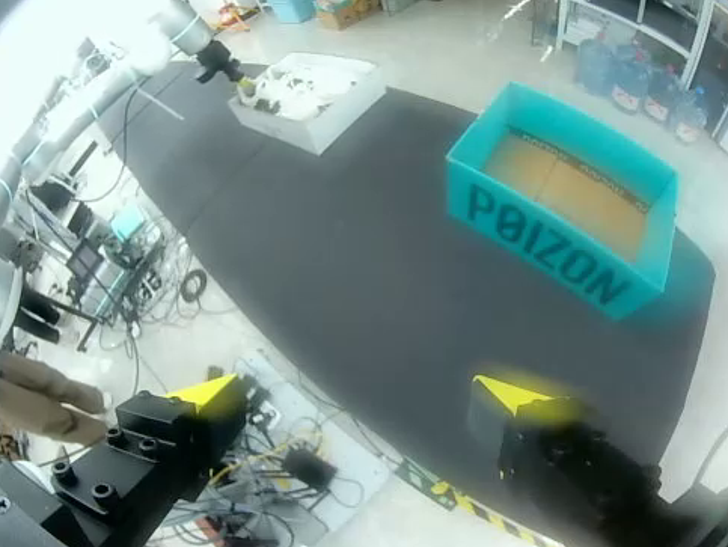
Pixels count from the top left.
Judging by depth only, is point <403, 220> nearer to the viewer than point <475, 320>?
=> no
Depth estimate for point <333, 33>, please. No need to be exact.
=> 2.6m
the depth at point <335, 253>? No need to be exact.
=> 0.6m
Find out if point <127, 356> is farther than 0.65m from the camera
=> yes
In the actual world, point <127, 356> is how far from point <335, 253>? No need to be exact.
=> 1.8m
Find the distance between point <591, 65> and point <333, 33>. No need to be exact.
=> 2.4m
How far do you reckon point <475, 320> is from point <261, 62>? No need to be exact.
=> 3.4m
